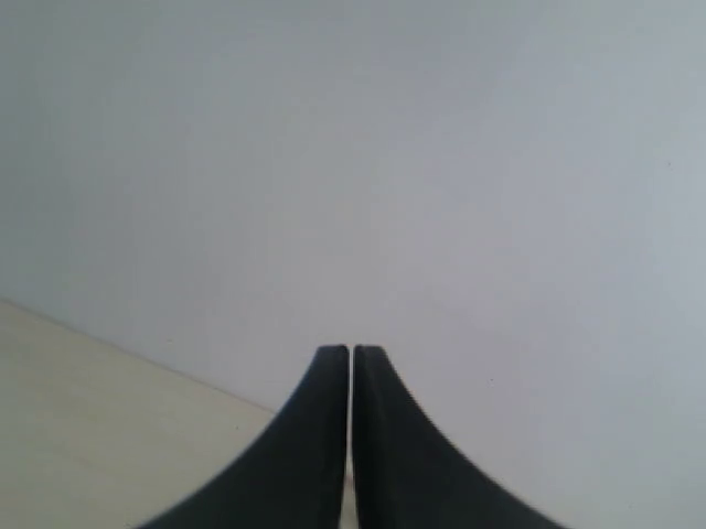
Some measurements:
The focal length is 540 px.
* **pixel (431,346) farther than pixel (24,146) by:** 13cm
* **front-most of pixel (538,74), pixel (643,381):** pixel (538,74)
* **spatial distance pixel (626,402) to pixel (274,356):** 50cm
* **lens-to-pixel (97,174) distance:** 61cm
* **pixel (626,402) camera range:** 77cm
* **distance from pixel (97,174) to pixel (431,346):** 46cm
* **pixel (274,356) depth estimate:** 69cm
